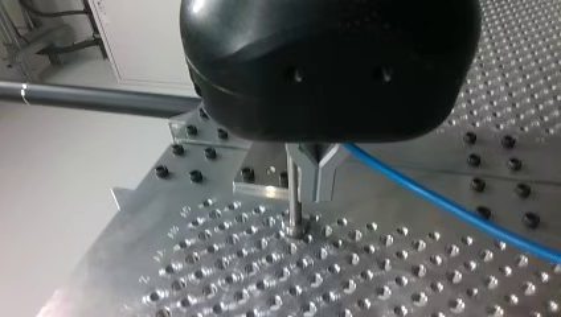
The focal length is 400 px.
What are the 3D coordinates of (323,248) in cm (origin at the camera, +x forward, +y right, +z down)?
(26.3, 2.6, 5.4)

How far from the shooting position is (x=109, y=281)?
0.827 feet

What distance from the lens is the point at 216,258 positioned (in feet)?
0.86

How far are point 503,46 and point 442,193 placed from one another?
0.28 meters

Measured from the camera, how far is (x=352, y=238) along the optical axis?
27.1cm

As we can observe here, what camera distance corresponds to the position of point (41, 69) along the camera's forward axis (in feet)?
6.59

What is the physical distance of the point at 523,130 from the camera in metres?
0.35

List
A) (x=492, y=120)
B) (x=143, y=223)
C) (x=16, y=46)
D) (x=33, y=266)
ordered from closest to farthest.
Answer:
(x=143, y=223)
(x=492, y=120)
(x=33, y=266)
(x=16, y=46)

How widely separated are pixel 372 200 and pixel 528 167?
129 millimetres

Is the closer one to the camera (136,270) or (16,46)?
(136,270)

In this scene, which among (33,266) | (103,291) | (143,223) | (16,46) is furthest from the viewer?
(16,46)

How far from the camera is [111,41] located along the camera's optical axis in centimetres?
174.8

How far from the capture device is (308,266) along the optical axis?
0.25 metres

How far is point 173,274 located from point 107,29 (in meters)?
1.74

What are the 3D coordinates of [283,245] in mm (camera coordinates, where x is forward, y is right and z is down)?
(267, 0, 52)

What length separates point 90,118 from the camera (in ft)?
5.58

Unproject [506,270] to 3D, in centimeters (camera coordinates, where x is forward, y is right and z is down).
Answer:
(24.6, 13.5, 6.3)

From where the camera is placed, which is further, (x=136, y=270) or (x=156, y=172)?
(x=156, y=172)

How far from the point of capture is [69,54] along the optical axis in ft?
6.92

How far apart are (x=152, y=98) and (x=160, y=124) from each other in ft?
3.98

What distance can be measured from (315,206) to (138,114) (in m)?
0.29

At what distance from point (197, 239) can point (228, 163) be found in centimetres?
8.3

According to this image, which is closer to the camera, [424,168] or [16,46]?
[424,168]
